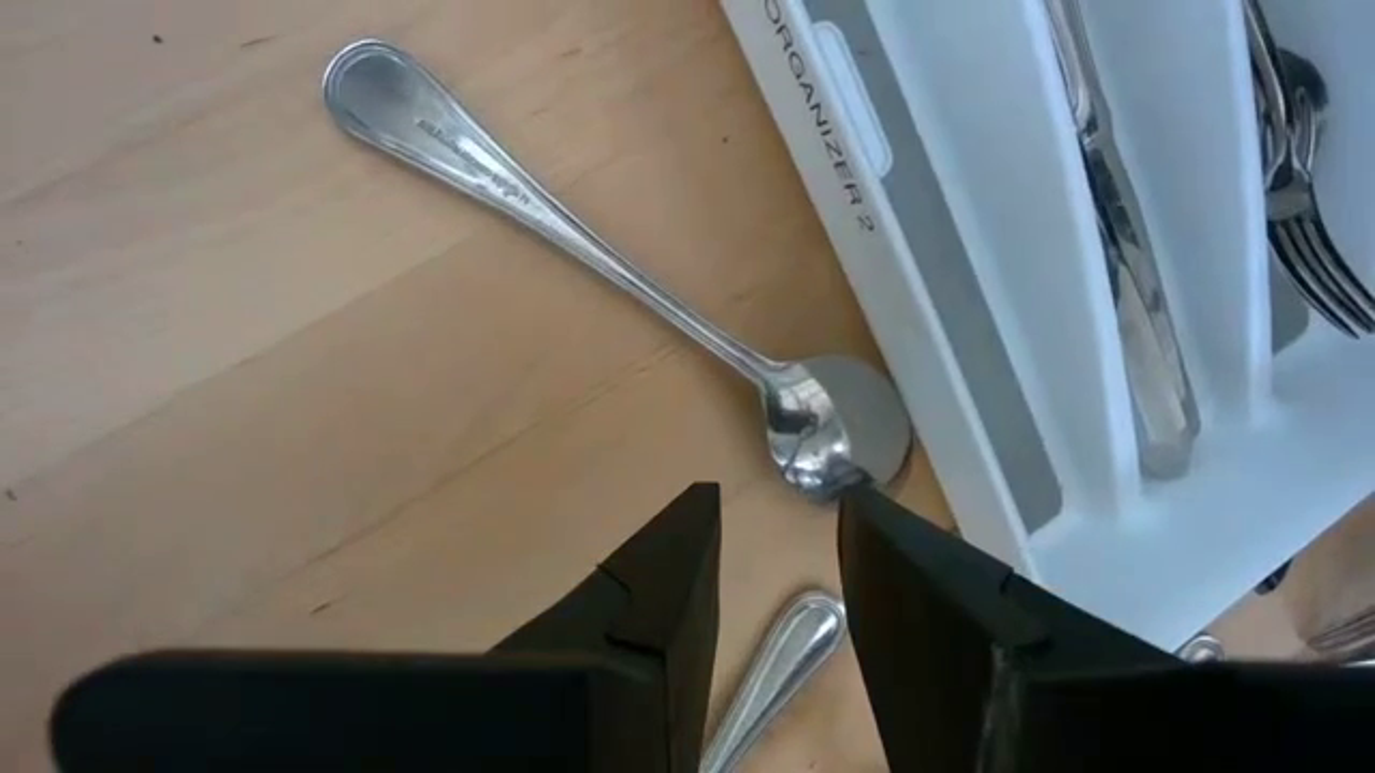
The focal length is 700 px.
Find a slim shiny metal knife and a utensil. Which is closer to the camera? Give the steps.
Slim shiny metal knife: at (1156, 376), depth ≈ 21.8 cm
Utensil: at (832, 406), depth ≈ 19.4 cm
Compare the depths: 19.4 < 21.8
Closer: utensil
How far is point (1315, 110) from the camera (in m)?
0.21
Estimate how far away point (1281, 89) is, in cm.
20.6
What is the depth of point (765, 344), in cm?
18.9
